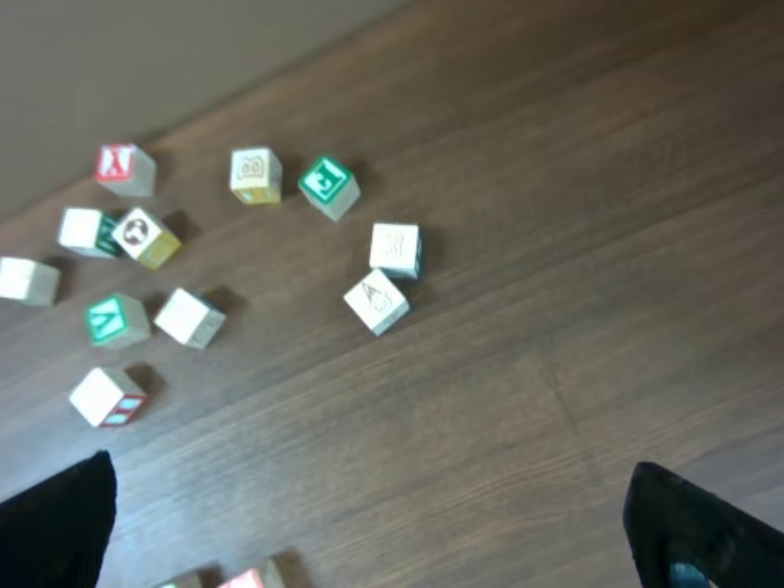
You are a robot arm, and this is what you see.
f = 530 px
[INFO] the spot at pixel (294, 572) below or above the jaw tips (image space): Below.
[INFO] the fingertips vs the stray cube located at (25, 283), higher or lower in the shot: Lower.
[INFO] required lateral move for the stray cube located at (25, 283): Left.
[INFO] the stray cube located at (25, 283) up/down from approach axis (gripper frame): Down: 87mm.
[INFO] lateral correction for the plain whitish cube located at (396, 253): Right: 15mm.
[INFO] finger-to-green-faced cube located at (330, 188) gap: 297mm.
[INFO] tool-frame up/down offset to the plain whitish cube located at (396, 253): Down: 51mm.
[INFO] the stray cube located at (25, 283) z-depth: 396mm.
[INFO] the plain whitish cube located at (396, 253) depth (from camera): 351mm.
